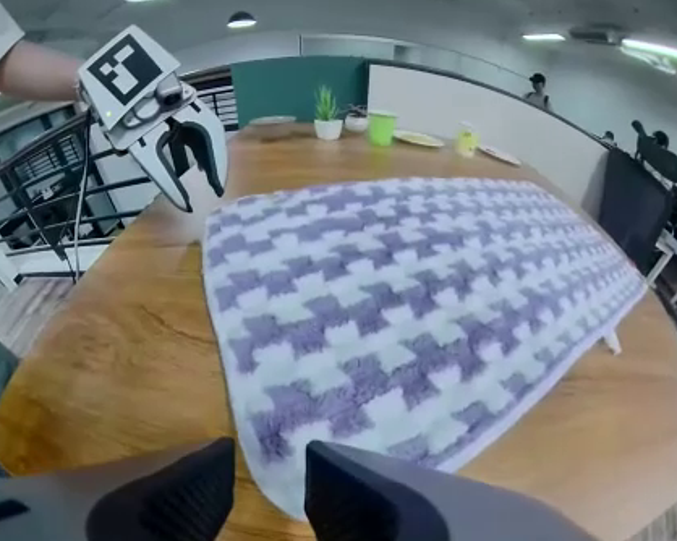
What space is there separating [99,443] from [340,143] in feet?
2.19

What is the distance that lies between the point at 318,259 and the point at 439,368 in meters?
0.14

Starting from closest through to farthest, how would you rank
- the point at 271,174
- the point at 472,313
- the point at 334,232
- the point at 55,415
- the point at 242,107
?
the point at 55,415, the point at 472,313, the point at 334,232, the point at 271,174, the point at 242,107

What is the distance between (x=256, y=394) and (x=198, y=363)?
0.05 m

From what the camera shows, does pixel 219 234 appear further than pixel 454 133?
No

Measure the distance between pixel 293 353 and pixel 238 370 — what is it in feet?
0.13

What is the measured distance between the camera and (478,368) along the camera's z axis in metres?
0.17

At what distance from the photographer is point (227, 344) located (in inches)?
5.93

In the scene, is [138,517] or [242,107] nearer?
[138,517]

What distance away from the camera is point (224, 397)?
0.397ft

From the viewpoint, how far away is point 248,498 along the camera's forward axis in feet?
0.28

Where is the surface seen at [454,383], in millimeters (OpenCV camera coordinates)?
(83, 73, 156)

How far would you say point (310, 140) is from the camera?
59.6 centimetres

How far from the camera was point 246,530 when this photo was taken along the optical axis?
0.07 metres

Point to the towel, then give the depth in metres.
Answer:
(407,303), 0.205 metres

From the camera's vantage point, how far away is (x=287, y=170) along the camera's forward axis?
1.388 feet

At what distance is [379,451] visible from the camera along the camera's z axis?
0.11 metres

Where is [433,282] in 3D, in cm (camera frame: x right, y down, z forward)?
(8.8, 0.9, 23.0)
